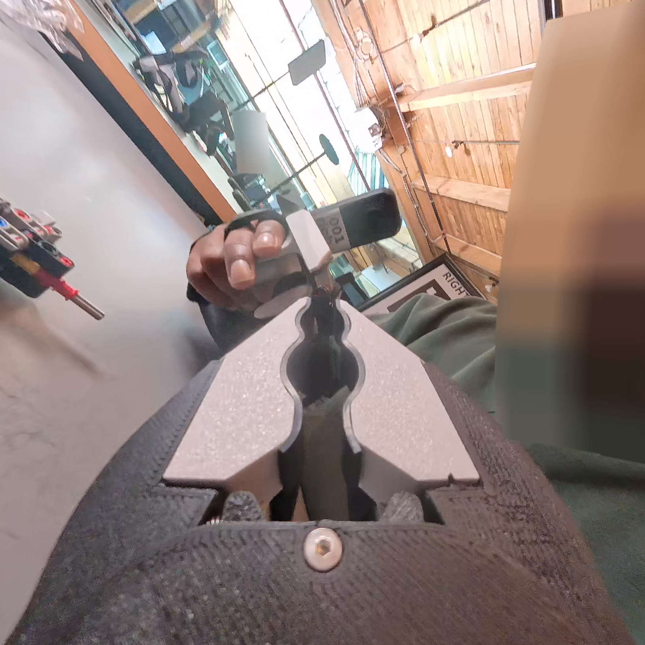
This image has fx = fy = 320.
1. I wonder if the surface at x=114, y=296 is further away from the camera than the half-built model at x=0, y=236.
yep
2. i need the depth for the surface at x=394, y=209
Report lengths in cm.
28.5cm
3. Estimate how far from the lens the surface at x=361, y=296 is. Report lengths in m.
1.303m
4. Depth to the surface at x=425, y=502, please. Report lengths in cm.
6.0cm
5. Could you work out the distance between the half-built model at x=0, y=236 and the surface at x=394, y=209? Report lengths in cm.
25.6cm
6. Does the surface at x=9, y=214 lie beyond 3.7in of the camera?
yep
